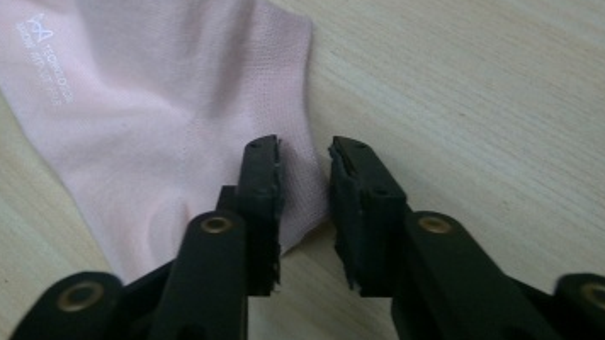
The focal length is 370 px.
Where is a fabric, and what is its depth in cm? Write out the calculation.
Location: (145, 60)
Endpoints: (29, 137), (260, 0)
Size in the image = √((260 - 29)² + (137 - 0)²) = 269 px
True size ≈ 9.2 cm
Depth = focal length · true size / size in the image = 370 · 9.2 / 269 = 12.7 cm
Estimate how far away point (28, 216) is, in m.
0.121
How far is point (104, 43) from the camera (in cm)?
12.9
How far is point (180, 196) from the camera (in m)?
0.097
